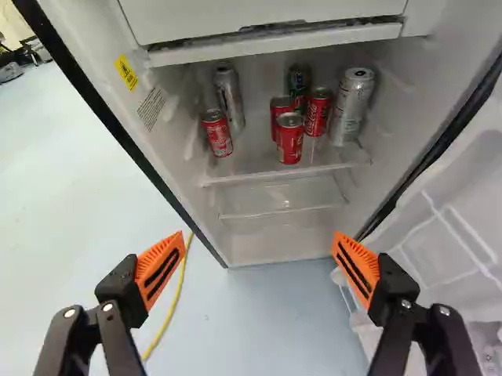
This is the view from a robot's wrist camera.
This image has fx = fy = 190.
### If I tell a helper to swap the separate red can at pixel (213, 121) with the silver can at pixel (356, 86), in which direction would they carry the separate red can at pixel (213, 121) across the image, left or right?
right

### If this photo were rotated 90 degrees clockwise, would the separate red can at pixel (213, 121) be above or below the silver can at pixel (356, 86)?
above

